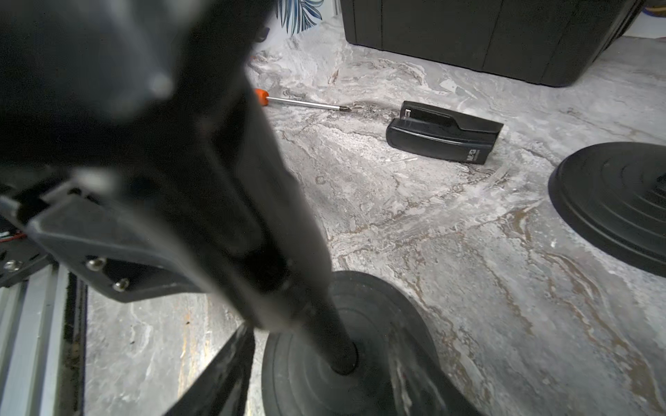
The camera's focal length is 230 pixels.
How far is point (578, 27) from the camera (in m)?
0.240
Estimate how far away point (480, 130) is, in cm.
22.5
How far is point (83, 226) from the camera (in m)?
0.099
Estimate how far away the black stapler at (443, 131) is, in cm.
23.5
